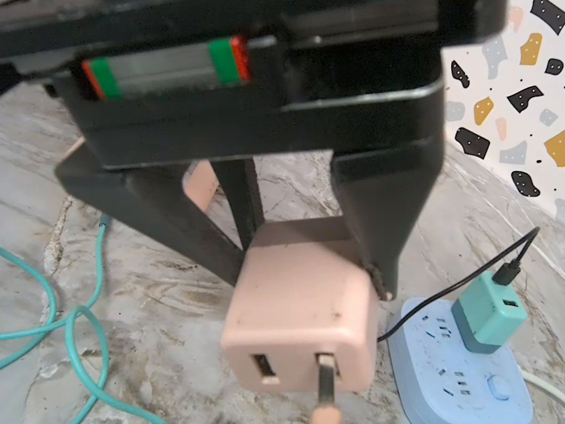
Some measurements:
depth of the pale blue power strip
287 millimeters.
Before I do anything, I need to know how wide the teal adapter at (490, 315) is.
53 millimeters
Q: distance between the pale blue power strip at (461, 389) and the teal adapter at (490, 315)?
That's roughly 52 millimeters.
